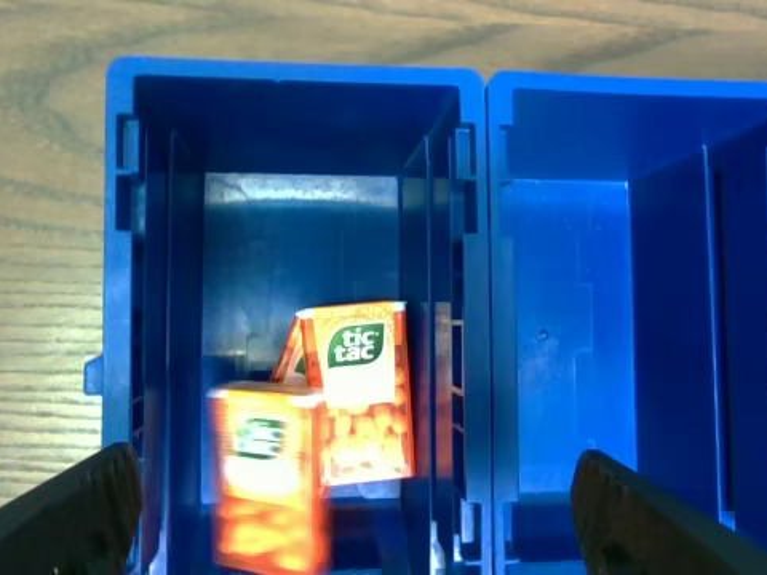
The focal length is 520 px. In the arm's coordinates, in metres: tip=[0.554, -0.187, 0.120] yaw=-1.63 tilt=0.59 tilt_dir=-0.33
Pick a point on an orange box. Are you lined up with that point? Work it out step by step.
Orange box: at (269, 416)
Spot straight below the gripper: (319, 419)
Gap right in the picture ≈ -0.016 m
Gap up in the picture ≈ 0.000 m
Picture right, in the arm's axes = (cos(yaw), sin(yaw)) = (cos(-1.63), sin(-1.63)) = (-0.059, -0.998)
Picture up, in the arm's axes = (-sin(yaw), cos(yaw)) = (0.998, -0.059)
Move = gap right * picture right + gap up * picture up = -0.016 * (-0.059, -0.998) + 0.000 * (0.998, -0.059) = (0.001, 0.016) m
Goal = tip + move = (0.554, -0.187) + (0.001, 0.016) = (0.555, -0.171) m
Length of the move = sqrt(0.001^2 + 0.016^2) = 0.016 m
Lined up (within 0.02 m)? 0.016 < 0.02, so yes
